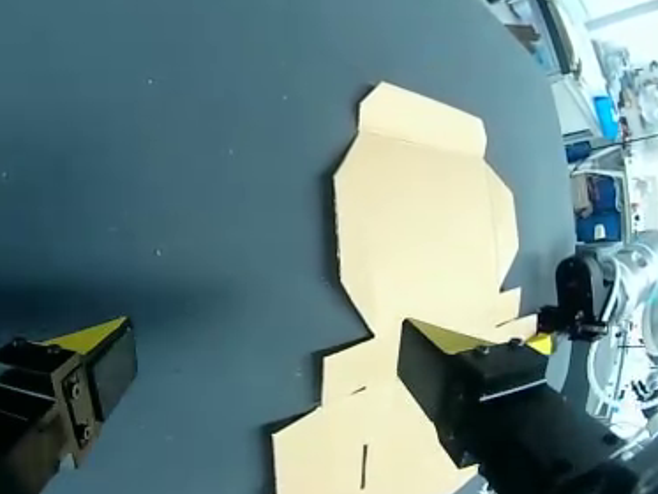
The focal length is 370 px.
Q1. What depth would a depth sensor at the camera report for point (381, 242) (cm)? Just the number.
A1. 26.1

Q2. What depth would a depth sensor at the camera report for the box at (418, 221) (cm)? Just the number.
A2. 29.0

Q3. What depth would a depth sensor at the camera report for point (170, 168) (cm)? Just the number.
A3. 16.7

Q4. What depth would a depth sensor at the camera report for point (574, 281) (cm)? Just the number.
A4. 42.6

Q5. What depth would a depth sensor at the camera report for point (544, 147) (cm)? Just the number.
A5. 56.0

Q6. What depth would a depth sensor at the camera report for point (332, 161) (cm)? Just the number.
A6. 23.4

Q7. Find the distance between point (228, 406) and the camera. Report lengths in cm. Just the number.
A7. 18.5

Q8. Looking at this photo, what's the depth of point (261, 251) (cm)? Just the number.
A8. 20.0

